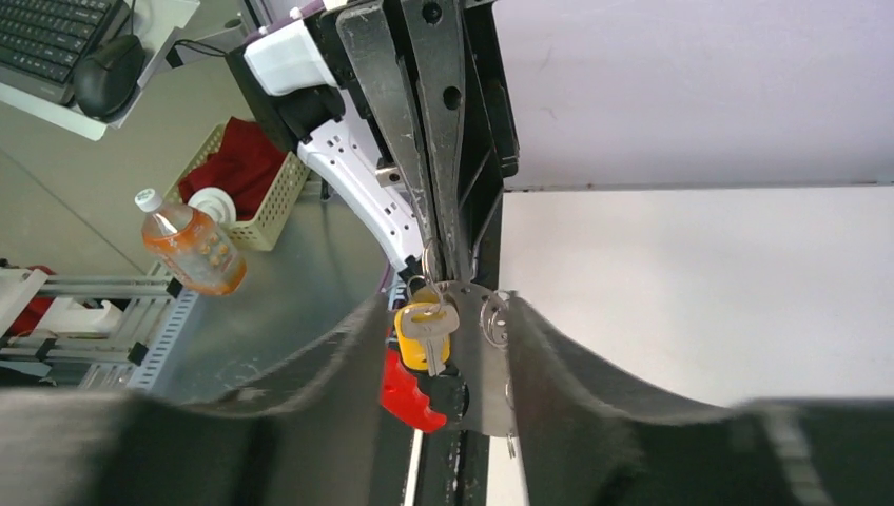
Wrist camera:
Prompt: In terms of distance to the camera, which is greater: the red cloth near column 240, row 169 or the yellow-tagged key?
Response: When the red cloth near column 240, row 169 and the yellow-tagged key are compared by camera distance, the farther is the red cloth.

Prompt: What is the distance between the camera and the bottle?
Response: The distance from the camera to the bottle is 64.1 centimetres.

Prompt: In the real world, how long is the bottle?
Response: The maximum extent of the bottle is roughly 19.8 centimetres.

Prompt: What's the grasp width for the bottle?
Response: The bottle is approximately 9.2 centimetres in width.

Prompt: Between the yellow-tagged key near column 426, row 324 and the red cloth near column 240, row 169, what's the distance?
Response: Taking depth into account, the yellow-tagged key near column 426, row 324 and the red cloth near column 240, row 169 are 80.5 centimetres apart.

